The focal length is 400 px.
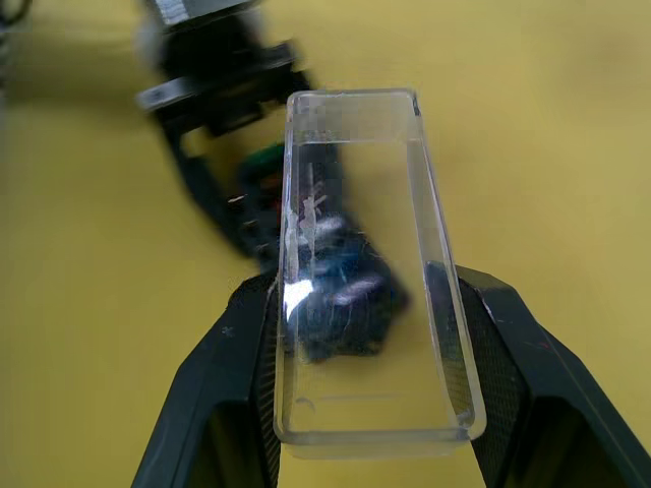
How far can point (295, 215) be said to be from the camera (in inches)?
3.95

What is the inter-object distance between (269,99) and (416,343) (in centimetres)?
16.3

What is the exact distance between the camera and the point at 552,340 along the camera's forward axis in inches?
2.54

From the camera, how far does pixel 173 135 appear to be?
0.611 feet

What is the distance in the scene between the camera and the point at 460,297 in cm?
7.9

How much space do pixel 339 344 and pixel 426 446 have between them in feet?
0.08

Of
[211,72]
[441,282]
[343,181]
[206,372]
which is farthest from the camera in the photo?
[211,72]

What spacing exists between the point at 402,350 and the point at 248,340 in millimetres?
31

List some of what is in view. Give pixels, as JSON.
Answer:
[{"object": "clear cover", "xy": [366, 265]}]

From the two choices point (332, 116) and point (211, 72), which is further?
point (211, 72)

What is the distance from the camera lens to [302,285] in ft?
0.29

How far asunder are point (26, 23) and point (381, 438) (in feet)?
1.19

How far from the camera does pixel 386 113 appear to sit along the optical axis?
111 millimetres

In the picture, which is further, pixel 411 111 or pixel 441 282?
pixel 411 111

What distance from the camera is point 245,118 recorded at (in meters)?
0.21

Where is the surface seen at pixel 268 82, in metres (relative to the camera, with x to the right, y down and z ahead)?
(-0.027, -0.078, 0.194)

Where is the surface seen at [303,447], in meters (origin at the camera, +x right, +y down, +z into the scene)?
(-0.003, 0.036, 0.070)

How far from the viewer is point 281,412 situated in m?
0.07
